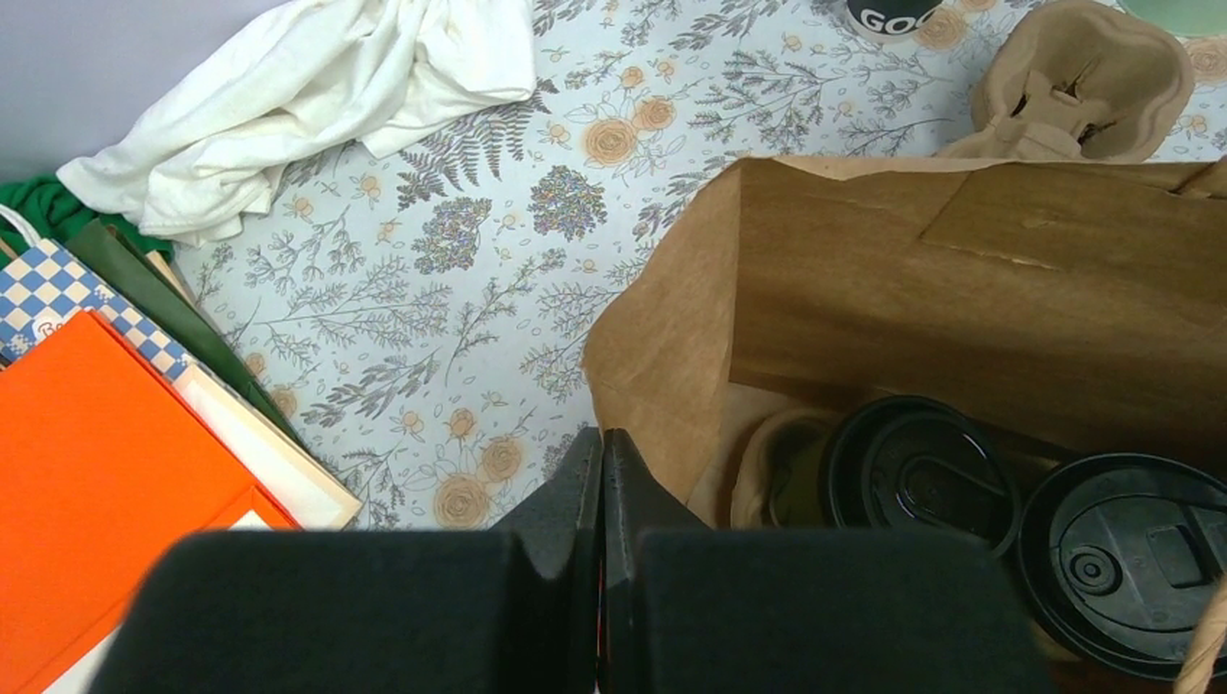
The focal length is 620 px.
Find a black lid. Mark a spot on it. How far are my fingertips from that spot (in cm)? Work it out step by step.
Where the fingertips would meet: at (607, 432), depth ≈ 14.9 cm
Black lid: at (1122, 535), depth ≈ 24.3 cm
Forward = object depth - fingertip depth = 24.3 - 14.9 = 9.4 cm
Right of the fingertips ≈ 20.2 cm
Down from the fingertips ≈ 5.3 cm
Distance = √(forward² + right² + down²) = √(9.4² + 20.2² + 5.3²) = 22.9 cm
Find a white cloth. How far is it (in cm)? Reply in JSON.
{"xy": [339, 71], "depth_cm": 46.3}
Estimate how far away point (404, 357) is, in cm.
45.7
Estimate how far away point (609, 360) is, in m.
0.14
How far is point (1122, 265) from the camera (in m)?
0.16
